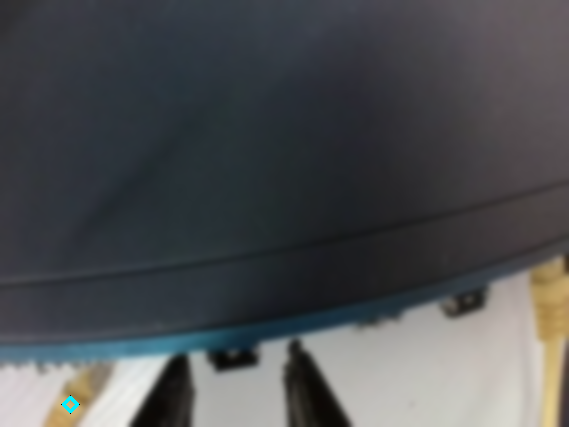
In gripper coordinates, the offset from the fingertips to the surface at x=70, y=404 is 5.6 centimeters to the left, 2.9 centimeters down and 0.2 centimeters forward.
